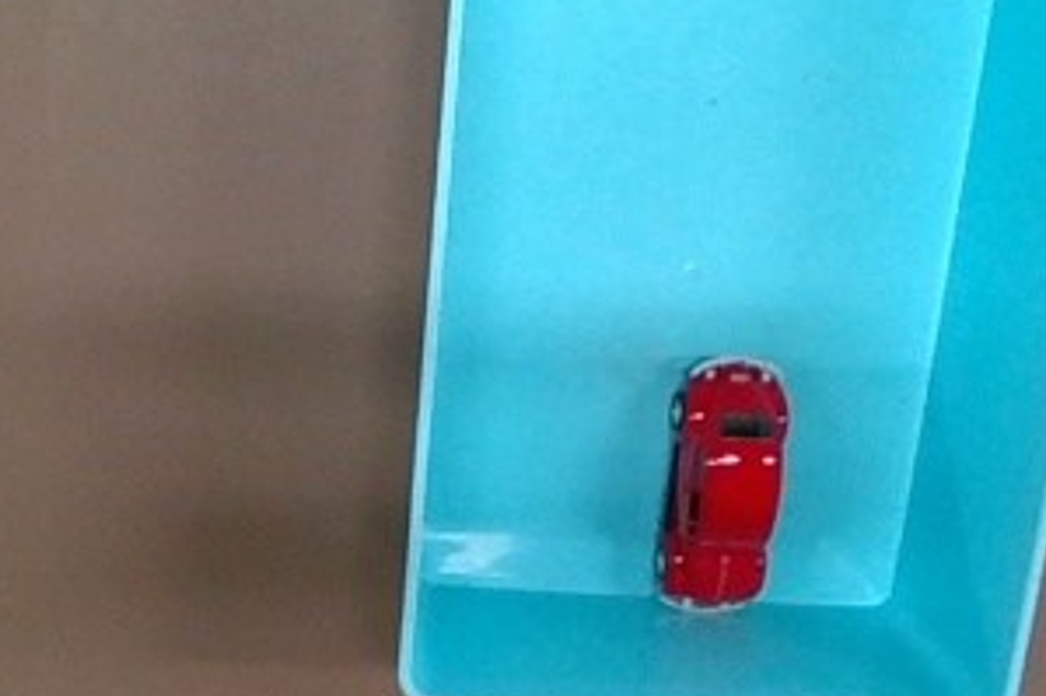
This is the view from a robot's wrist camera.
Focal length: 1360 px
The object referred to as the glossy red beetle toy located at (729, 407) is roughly 106 millimeters long.
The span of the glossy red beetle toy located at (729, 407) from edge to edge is 45 millimeters.
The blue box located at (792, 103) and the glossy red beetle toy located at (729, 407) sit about 131 millimeters from each other.
